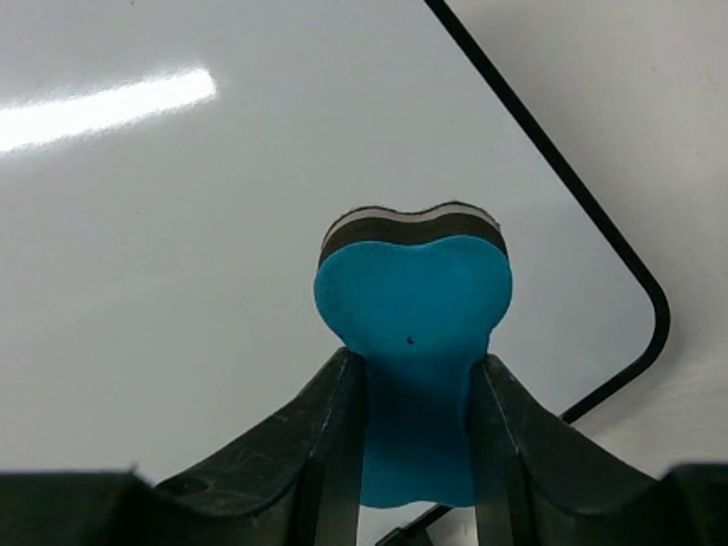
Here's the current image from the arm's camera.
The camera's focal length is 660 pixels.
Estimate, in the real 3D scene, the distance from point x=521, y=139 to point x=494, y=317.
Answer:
12.9 cm
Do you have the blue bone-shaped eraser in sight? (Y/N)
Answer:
Y
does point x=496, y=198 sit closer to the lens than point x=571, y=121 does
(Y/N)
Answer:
Y
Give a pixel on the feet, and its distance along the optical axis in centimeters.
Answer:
I'd need a view that shows the feet, and this one doesn't.
